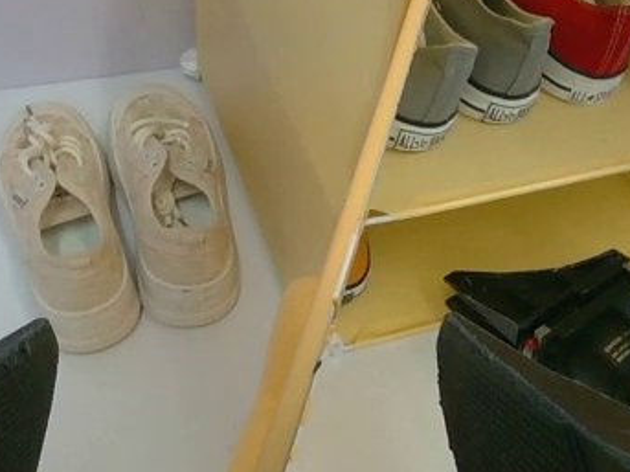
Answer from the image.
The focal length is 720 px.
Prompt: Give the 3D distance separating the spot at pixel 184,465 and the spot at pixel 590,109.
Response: 14.8 in

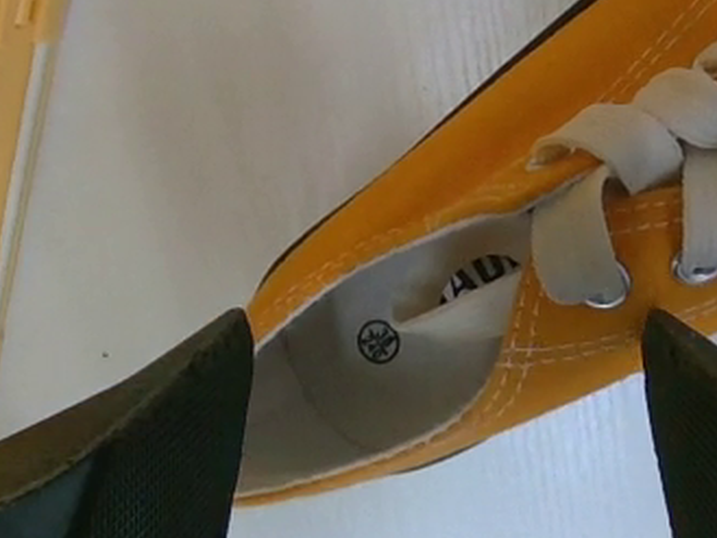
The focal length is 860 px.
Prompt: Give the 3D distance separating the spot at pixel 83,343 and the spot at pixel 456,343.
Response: 6.4 in

